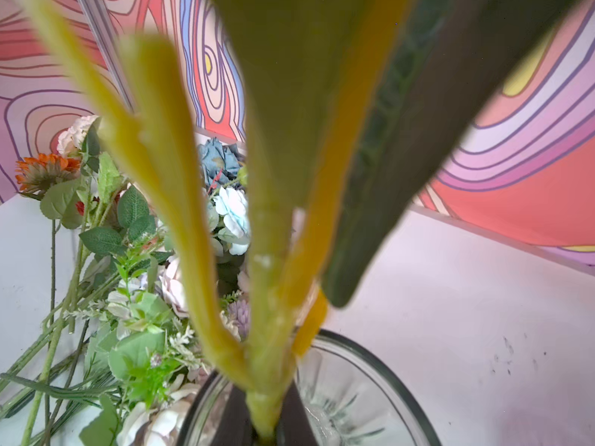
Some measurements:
Identify the one closer to the camera: the spot at (203, 20) or the spot at (103, 161).
=> spot at (103, 161)
What's the distance to the spot at (556, 391) from the camera position? Answer in millimeters.
=> 316
What distance separates the spot at (11, 403) from the camera? Answer in millimeters.
=> 237
